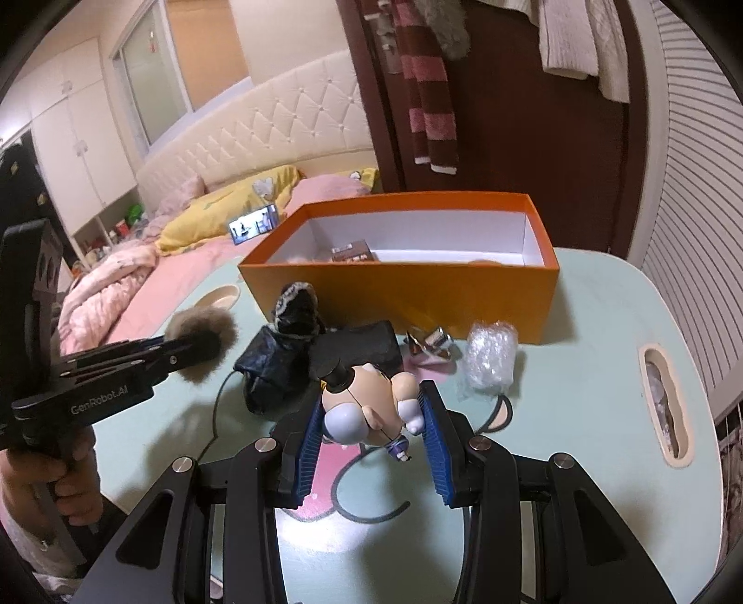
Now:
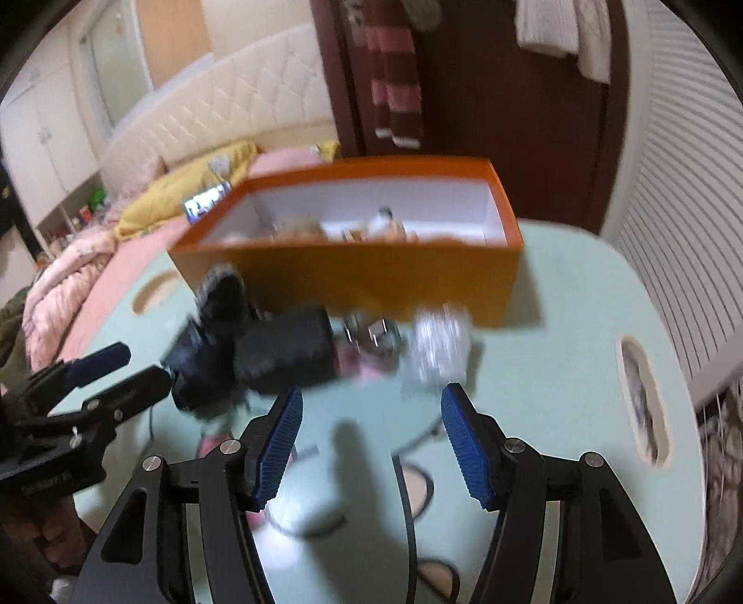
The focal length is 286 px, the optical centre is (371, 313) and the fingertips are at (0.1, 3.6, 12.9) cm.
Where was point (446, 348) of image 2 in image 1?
[497, 355]
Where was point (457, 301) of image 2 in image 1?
[502, 317]
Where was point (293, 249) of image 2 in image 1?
[353, 269]
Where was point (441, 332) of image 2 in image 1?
[492, 342]
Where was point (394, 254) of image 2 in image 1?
[442, 276]
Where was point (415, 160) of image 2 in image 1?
[459, 194]
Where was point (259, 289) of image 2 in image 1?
[323, 304]
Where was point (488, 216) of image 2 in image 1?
[527, 243]
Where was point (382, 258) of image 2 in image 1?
[432, 280]
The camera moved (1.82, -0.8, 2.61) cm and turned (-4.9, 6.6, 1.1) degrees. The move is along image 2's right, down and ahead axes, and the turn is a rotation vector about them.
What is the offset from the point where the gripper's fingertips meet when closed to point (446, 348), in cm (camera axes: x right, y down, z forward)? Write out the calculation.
Match in image 1: (497, 355)
Lens distortion: too large to triangulate
Depth ≈ 13.7 cm
Right of the camera = (x - centre x) · depth / focal length = (446 - 371) · 13.7 / 286 = 3.6 cm
Down from the camera = (y - centre y) · depth / focal length = (348 - 313) · 13.7 / 286 = 1.7 cm
Offset = (right, down, depth) - fingertips = (3.6, 1.7, 13.7) - (0.1, 3.6, 12.9) = (3.5, -1.9, 0.8) cm
If I closed now, would that point be between the fingertips? maybe
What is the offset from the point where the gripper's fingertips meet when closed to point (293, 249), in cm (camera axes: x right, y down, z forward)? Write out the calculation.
Match in image 1: (353, 269)
Lens distortion: too large to triangulate
Depth ≈ 14.9 cm
Right of the camera ≈ -4.2 cm
Down from the camera ≈ -3.5 cm
Offset = (right, down, depth) - fingertips = (-4.2, -3.5, 14.9) - (0.1, 3.6, 12.9) = (-4.3, -7.1, 2.0) cm
If I closed now, would that point be between the fingertips? no
